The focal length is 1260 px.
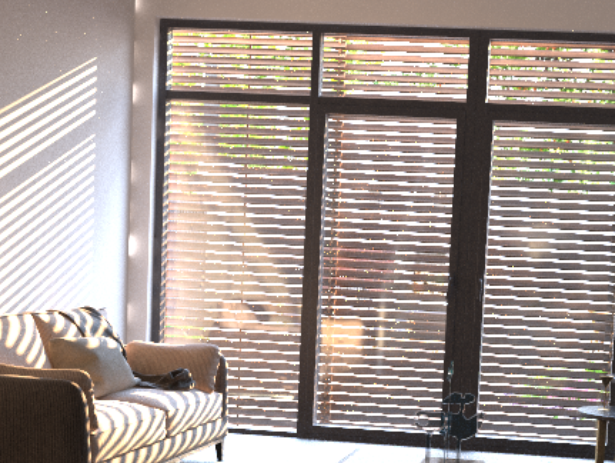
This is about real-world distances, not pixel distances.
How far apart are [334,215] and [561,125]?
5.63 feet

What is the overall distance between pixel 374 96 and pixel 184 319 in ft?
6.92

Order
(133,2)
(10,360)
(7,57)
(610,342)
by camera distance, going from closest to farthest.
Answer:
1. (10,360)
2. (7,57)
3. (610,342)
4. (133,2)

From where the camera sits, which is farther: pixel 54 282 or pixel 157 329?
pixel 157 329

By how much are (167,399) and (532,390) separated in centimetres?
289

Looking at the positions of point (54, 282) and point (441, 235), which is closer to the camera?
point (54, 282)

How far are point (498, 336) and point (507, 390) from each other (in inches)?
15.4

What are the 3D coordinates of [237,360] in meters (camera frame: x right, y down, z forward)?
(-0.51, 0.94, 9.27)

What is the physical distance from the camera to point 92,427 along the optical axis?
5950 mm

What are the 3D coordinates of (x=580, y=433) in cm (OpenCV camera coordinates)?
(191, 141, 868)

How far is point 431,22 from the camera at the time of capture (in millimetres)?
8847

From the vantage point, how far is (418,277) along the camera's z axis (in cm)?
898

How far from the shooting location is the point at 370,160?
9093 millimetres

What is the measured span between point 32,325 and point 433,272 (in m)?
3.11

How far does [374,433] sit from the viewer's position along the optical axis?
8944mm

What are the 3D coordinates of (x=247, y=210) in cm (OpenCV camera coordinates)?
(-42, -14, 929)

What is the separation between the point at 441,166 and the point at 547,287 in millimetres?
1129

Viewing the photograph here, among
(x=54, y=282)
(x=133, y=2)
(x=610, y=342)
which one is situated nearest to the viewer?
(x=54, y=282)

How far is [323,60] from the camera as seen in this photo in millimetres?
9189

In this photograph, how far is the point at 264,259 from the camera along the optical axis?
9.25m

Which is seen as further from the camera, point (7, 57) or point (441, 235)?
point (441, 235)

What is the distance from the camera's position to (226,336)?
9.29 m

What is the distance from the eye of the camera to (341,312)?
9.10 metres
